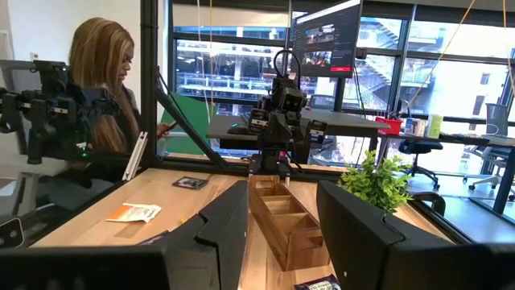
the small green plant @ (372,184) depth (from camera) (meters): 0.439
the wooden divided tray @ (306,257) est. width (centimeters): 8.8
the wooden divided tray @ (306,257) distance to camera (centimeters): 38.9
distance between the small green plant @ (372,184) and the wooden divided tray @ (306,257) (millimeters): 165
